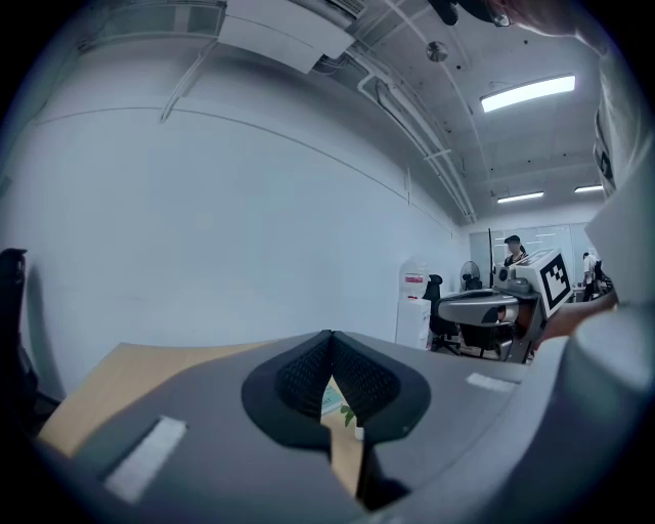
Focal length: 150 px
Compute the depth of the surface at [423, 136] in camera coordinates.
~141.9 cm

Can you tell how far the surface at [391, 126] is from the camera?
~184.6 cm

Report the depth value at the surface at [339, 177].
~118.7 cm

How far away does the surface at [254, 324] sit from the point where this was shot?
~77.5 cm

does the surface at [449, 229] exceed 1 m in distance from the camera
Yes

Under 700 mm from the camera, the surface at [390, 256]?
No

